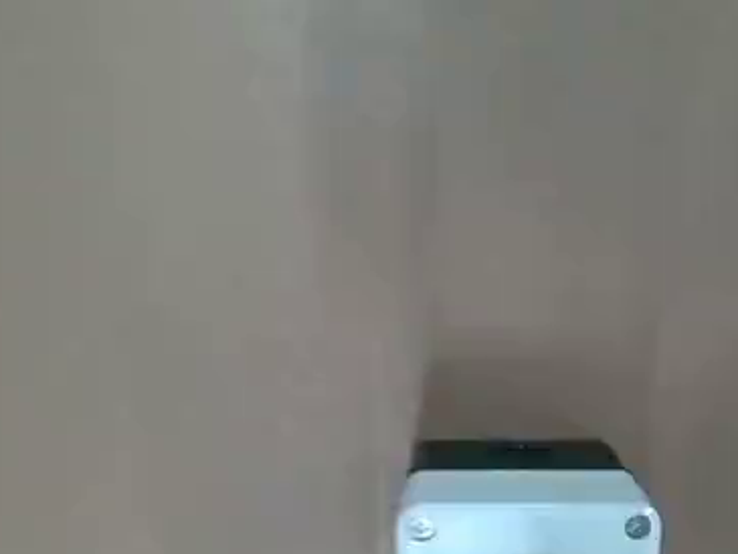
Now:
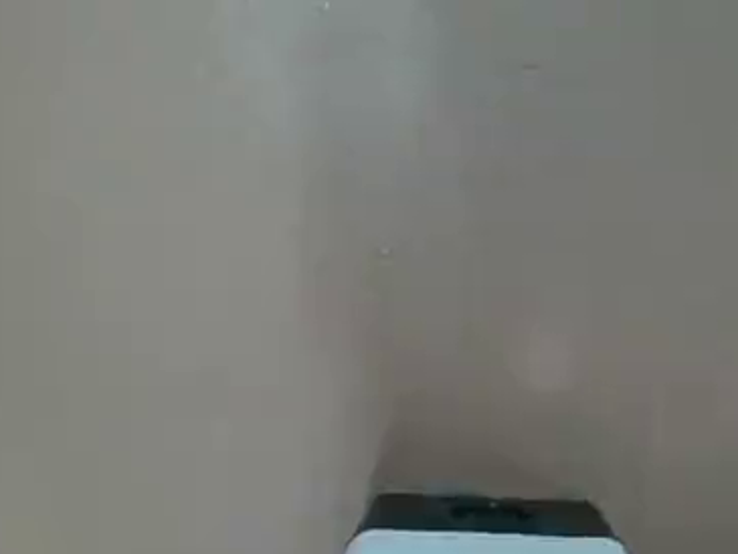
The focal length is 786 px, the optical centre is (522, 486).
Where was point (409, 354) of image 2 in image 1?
[442, 319]
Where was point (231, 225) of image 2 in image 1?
[285, 214]
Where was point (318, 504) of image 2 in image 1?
[370, 452]
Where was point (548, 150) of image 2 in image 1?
[556, 134]
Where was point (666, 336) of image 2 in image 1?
[664, 293]
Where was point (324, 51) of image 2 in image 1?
[358, 57]
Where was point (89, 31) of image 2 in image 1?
[156, 51]
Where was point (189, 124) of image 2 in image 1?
[244, 127]
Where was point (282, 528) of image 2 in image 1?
[340, 474]
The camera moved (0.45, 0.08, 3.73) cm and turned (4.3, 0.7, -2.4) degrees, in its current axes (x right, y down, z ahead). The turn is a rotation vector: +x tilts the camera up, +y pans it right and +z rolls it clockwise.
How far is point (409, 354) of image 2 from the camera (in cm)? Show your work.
Match in image 1: (442, 319)
Lens distortion: small
With the camera's turn undone = (442, 319) rotated by (-4.3, -0.7, 2.4) degrees = (439, 376)
Disparity in x = 439 − 409 = 30 px
Pixels from centre = 439 − 522 = -83 px
Depth = (focal length × move right − pixels from centre × move ahead) ÷ disparity = (786 × 0.45 − (-83) × 3.73) ÷ 30 = (353.7 − (-309.59)) ÷ 30 = 663.29 ÷ 30 = 22.1 cm
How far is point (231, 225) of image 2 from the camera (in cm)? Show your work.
Match in image 1: (285, 214)
Lens distortion: small
With the camera's turn undone = (285, 214) rotated by (-4.3, -0.7, 2.4) degrees = (290, 268)
Disparity in x = 290 − 231 = 59 px
Pixels from centre = 290 − 522 = -232 px
Depth = (focal length × move right − pixels from centre × move ahead) ÷ disparity = (786 × 0.45 − (-232) × 3.73) ÷ 59 = (353.7 − (-865.36)) ÷ 59 = 1219.06 ÷ 59 = 20.7 cm
